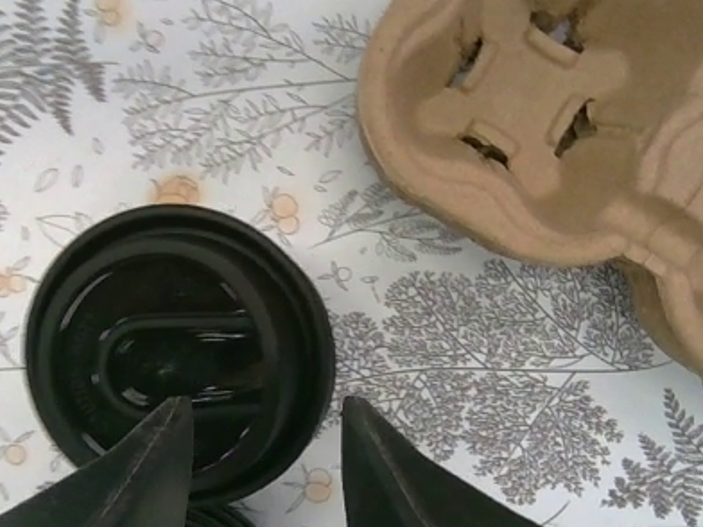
1. After a 0.02 m push forward along its pointing axis, is the end effector still shy of the lid at pixel 173,300? Reply YES or NO.
YES
2. Can you confirm the jaws are lined up with the lid at pixel 173,300 to within 0.01 m? Reply YES or NO.
NO
